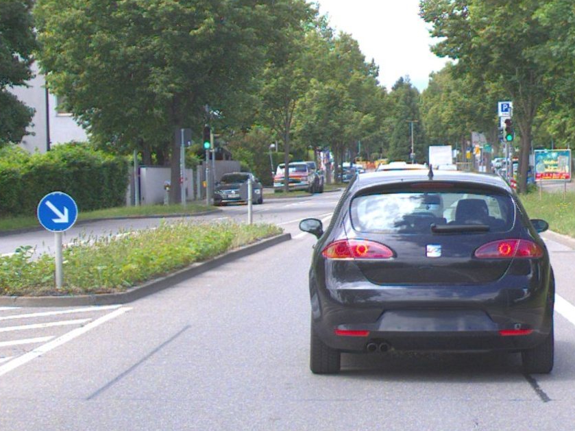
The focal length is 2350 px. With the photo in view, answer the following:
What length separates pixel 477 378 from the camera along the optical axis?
52.7ft

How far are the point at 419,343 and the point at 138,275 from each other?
1014cm

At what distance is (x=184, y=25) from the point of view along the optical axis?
77536 mm

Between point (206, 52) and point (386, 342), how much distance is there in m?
63.0

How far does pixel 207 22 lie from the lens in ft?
255

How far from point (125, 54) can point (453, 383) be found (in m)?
64.0

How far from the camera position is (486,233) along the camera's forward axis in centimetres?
1572

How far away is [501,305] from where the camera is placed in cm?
1549

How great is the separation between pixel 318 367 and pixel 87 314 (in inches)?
242

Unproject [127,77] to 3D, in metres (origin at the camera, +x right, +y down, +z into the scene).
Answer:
(-5.34, -4.63, 79.10)

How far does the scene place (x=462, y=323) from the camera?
15.4 m

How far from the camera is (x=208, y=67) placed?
79.1 meters

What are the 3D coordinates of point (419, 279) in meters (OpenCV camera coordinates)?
(0.87, 0.42, 15.49)

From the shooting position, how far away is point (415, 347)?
605 inches

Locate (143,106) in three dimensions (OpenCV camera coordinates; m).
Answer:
(-4.87, -3.66, 79.70)

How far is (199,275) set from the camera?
2879 cm
